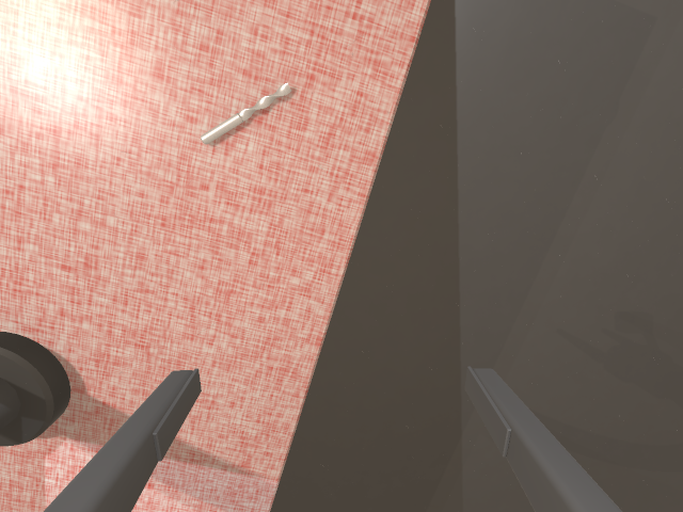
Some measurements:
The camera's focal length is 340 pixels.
Now determine: the spot at pixel [106, 381] or the spot at pixel [518, 96], which is farther from the camera? spot at pixel [518, 96]
How much larger is the depth of the spot at pixel [623, 108] than that of the spot at pixel [240, 51], in cm? Round it. 60
How far is the spot at pixel [191, 473] from me, looking through this camera, in cm? Round it. 29
Give me the range from the camera to the spot at pixel [44, 305]. [cm] Round it. 25
Under 110 centimeters from the camera, the spot at pixel [411, 72]? Write 1 for yes and 0 for no. 1
